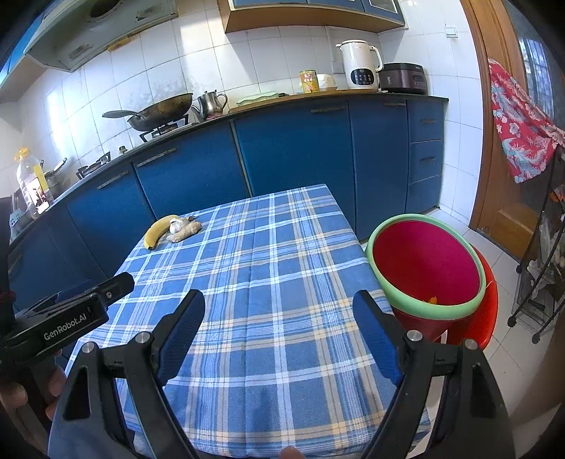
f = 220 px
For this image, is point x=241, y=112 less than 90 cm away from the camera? Yes
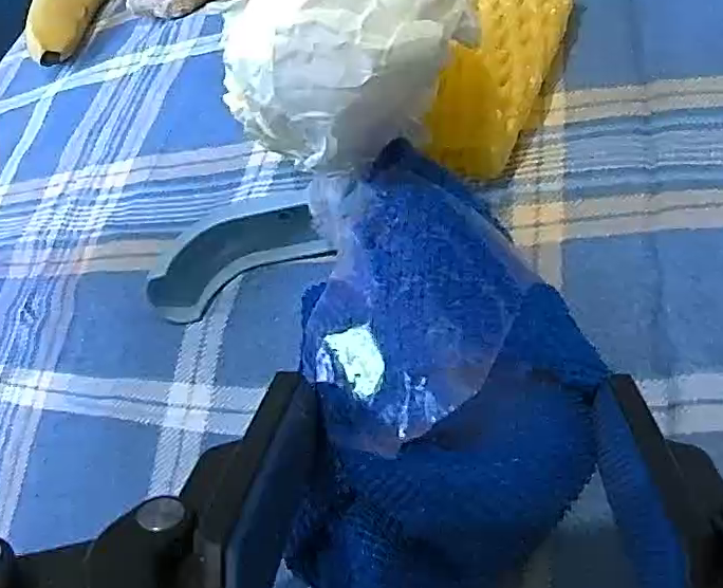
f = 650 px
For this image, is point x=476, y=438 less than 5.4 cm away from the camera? No
